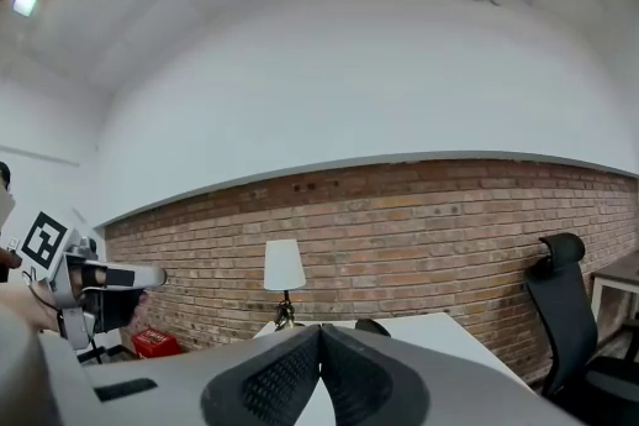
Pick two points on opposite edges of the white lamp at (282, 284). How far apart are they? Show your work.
Actual size: about 14.0 cm
Edge pixels: (264, 284), (304, 284)
Size in pixels = 304 - 264 = 40 px
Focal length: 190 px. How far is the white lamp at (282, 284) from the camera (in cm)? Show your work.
Depth = focal length * actual size / size in pixels = 190 * 14.0 / 40 = 66.5 cm
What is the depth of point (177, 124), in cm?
90.7
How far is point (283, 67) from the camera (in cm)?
77.5
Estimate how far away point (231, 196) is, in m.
0.964
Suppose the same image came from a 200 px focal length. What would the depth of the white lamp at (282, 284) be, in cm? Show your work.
Depth = focal length * actual size / size in pixels = 200 * 14.0 / 40 = 70.0 cm
